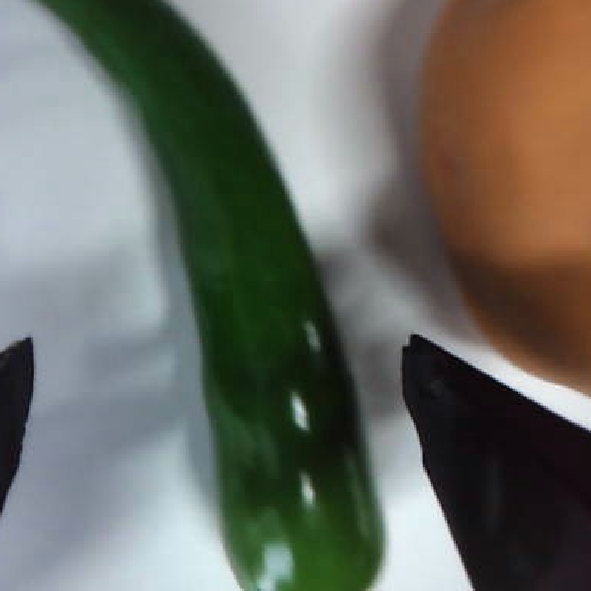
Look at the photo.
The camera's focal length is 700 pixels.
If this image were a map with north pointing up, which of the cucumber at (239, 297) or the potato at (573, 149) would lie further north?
the potato
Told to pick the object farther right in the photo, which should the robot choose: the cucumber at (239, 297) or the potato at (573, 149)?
the potato
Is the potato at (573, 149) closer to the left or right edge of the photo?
right
